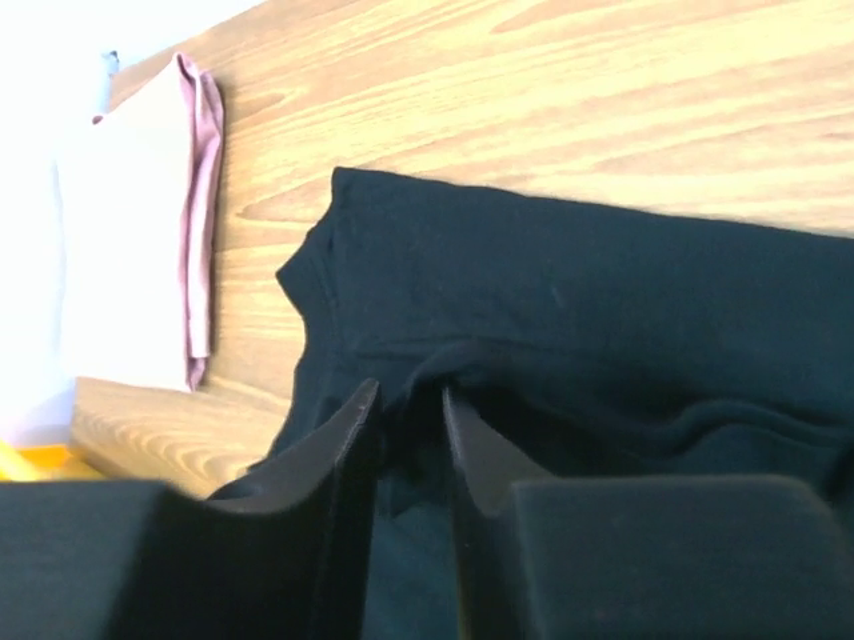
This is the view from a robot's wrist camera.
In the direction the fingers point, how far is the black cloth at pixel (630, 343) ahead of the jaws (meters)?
0.029 m.
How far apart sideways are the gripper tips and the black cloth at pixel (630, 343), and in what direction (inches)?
3.0 in to the right.
